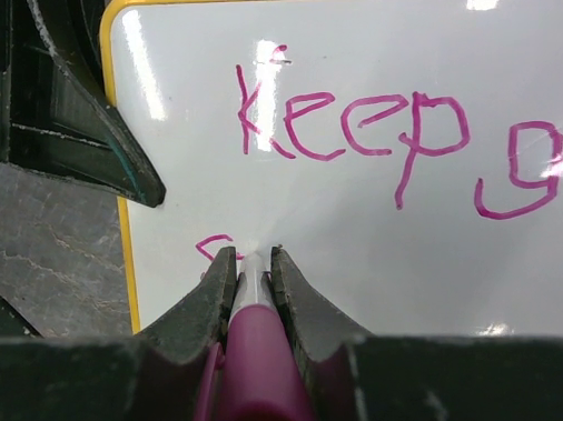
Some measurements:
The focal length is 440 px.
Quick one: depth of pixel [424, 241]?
approx. 0.178 metres
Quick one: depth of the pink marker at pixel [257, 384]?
approx. 0.069 metres
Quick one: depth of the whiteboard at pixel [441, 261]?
approx. 0.178 metres
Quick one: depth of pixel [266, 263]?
approx. 0.210 metres
